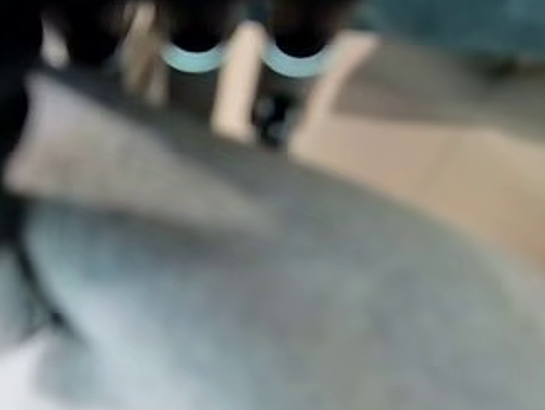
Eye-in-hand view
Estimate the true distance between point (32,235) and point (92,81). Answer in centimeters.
The distance is about 4 centimeters.
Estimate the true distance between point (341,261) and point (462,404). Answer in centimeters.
The distance is about 3 centimeters.
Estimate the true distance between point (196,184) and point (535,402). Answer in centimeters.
The distance is about 7 centimeters.
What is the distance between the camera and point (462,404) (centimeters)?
10 centimeters, roughly.
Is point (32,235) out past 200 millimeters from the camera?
no
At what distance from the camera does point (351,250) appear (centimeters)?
Depth: 10 centimeters.
